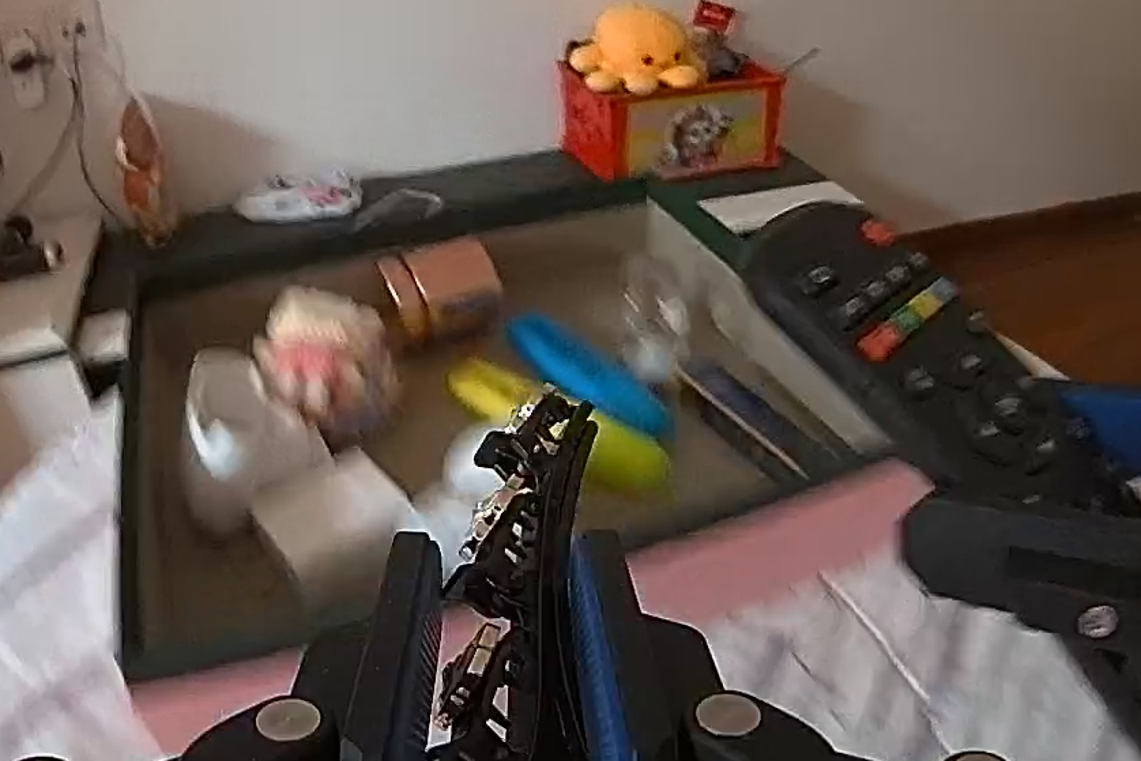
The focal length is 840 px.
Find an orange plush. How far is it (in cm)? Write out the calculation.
Pixel: (640, 51)
Edges: (567, 60), (686, 41)
Size in the image = sqrt((686 - 567)^2 + (60 - 41)^2) = 121 px
Real size: about 18.3 cm
Depth = focal length * real size / size in the image = 840 * 18.3 / 121 = 127.0 cm
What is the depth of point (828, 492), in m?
0.25
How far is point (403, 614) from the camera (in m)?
0.10
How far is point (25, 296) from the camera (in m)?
1.03
